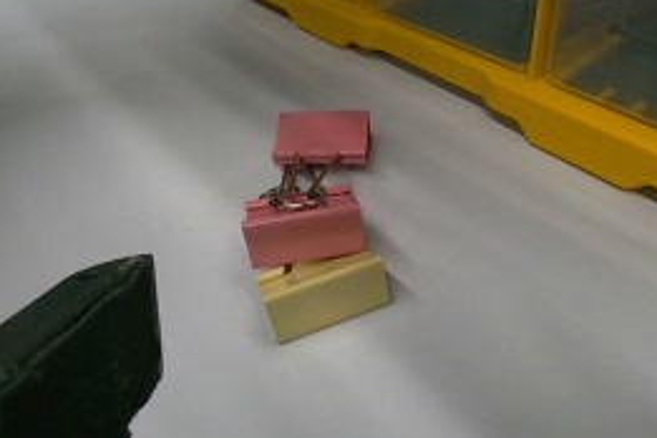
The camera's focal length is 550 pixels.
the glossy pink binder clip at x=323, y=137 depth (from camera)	9.5 inches
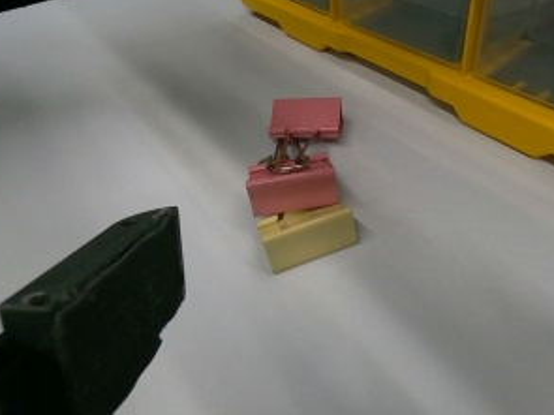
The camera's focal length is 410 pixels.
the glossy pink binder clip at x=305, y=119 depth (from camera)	9.5 inches
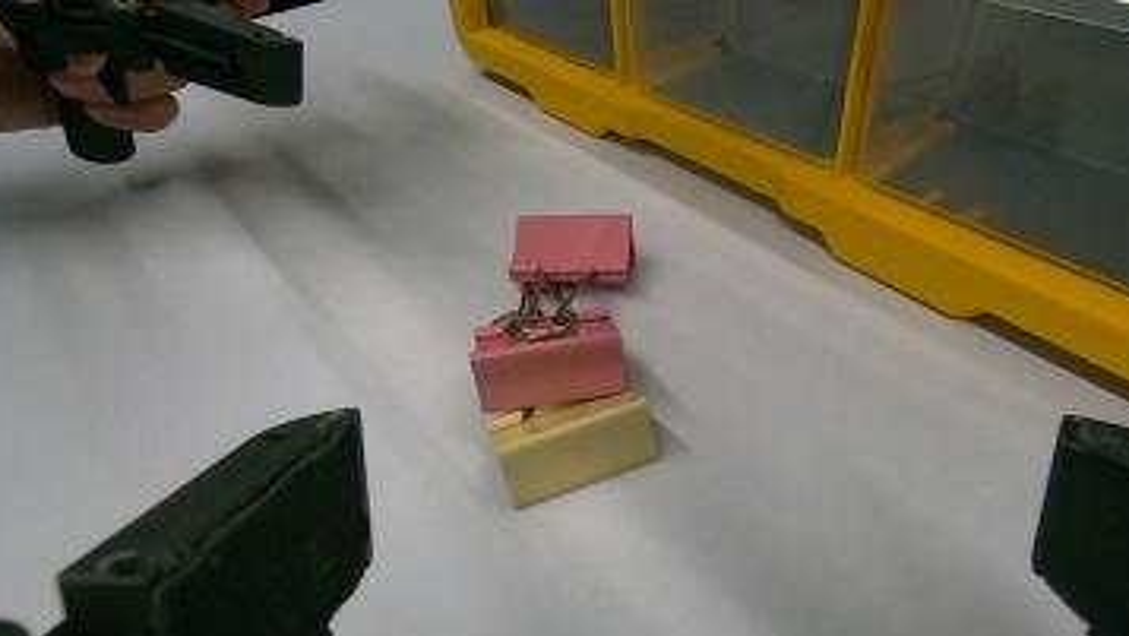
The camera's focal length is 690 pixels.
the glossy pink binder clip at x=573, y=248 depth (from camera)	9.4 inches
